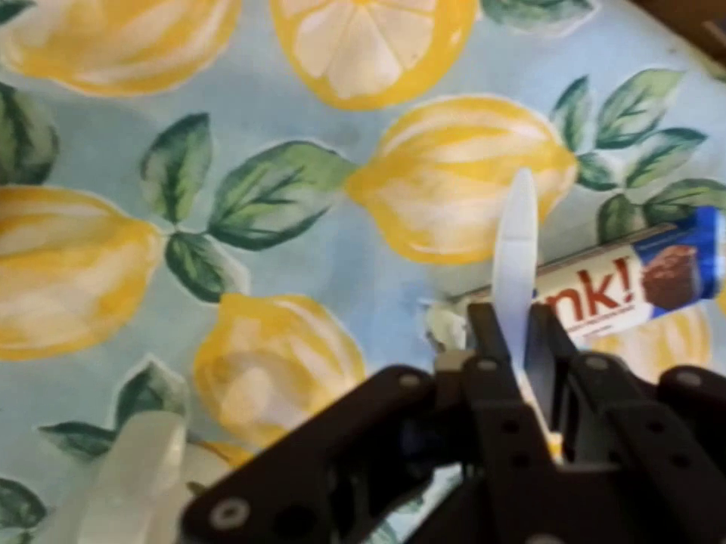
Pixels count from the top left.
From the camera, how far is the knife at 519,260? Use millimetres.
159 millimetres
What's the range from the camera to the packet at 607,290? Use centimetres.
21.9 centimetres
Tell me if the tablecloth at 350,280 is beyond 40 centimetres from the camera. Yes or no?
no
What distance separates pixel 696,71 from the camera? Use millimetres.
213 millimetres
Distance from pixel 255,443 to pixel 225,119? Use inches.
5.4 inches
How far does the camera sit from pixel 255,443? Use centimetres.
24.9 centimetres
